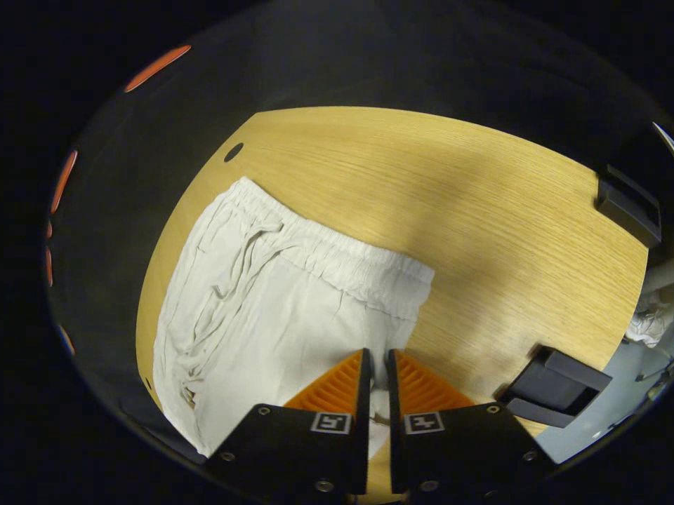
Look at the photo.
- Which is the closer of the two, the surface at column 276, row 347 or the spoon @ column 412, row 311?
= Not in this picture
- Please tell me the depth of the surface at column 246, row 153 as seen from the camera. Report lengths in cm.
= 35.8
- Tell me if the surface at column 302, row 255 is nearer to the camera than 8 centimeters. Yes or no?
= No
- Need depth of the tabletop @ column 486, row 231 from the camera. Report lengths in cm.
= 13.3
